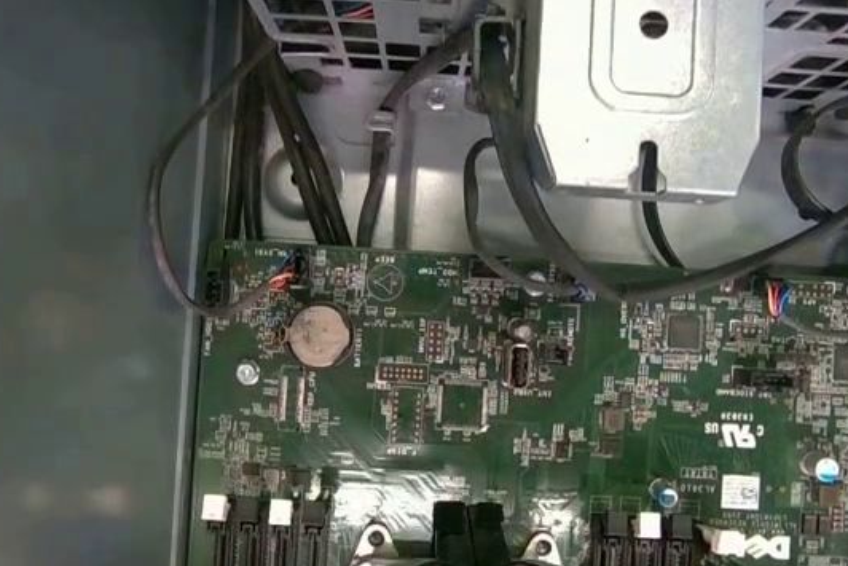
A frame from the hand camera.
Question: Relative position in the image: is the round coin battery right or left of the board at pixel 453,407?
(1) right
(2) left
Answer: (2)

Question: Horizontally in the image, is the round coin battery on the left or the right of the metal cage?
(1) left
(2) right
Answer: (1)

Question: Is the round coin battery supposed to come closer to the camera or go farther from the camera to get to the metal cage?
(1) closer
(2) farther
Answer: (1)

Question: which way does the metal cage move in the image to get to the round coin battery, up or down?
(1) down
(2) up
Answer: (1)

